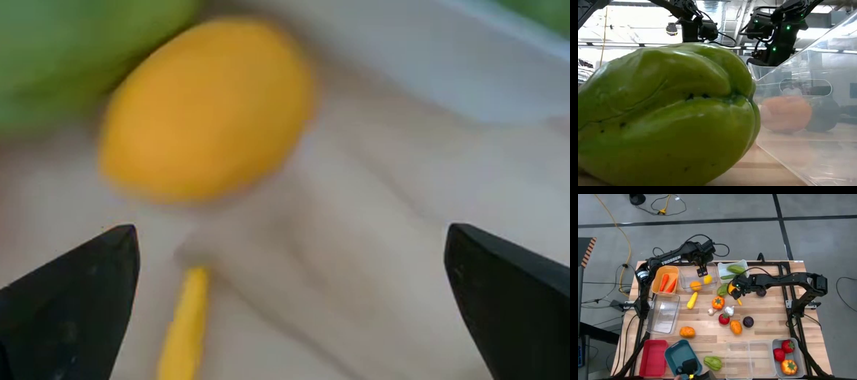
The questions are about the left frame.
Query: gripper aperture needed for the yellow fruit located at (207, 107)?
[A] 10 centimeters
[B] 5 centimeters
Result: B
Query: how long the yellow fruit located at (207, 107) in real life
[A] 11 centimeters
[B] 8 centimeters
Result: B
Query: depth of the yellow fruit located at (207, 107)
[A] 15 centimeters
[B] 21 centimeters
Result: A
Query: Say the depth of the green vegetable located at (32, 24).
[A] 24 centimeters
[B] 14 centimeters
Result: B
